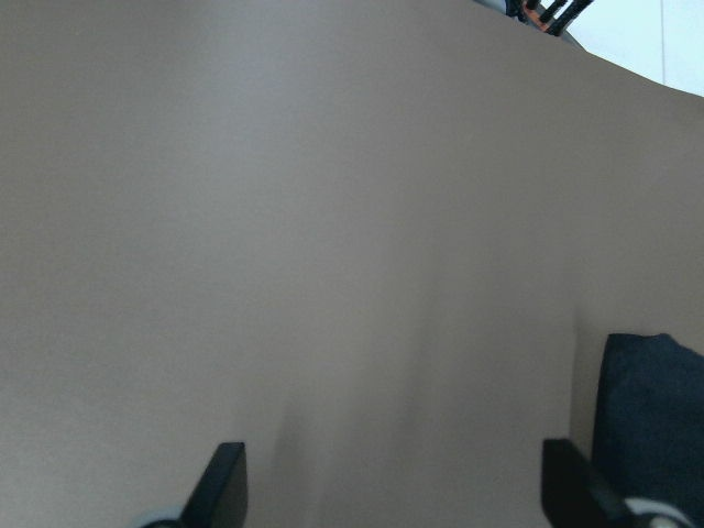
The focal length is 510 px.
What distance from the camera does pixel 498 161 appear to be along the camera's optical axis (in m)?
0.286

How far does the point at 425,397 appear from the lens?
21.8 centimetres

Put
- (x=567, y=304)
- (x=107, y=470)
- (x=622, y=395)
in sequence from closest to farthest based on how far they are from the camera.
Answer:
1. (x=107, y=470)
2. (x=622, y=395)
3. (x=567, y=304)

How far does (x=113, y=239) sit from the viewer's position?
0.211 metres

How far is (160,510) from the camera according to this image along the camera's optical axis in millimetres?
172

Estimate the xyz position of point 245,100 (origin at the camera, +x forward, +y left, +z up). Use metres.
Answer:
(0.255, 0.053, 0.083)

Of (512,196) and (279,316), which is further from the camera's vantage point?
(512,196)

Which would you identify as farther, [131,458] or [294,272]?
[294,272]

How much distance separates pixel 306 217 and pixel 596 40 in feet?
1.208

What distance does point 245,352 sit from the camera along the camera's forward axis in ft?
0.675

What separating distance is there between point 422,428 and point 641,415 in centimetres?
10.5

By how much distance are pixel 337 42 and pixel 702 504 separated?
0.938ft

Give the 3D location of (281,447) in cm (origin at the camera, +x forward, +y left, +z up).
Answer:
(19.3, 2.7, -6.8)

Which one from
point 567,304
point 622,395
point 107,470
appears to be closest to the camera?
point 107,470

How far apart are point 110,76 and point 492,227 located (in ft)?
0.659

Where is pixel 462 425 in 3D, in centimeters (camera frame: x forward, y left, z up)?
(21.7, -4.7, -6.7)

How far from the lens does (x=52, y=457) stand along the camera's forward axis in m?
0.171

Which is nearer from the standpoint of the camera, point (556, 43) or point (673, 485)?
point (673, 485)

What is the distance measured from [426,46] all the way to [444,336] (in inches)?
6.85

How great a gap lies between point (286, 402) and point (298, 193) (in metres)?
0.098

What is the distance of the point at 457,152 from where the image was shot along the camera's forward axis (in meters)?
0.280

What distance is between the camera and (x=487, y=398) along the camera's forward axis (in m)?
0.226

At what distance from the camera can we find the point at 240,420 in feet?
0.635
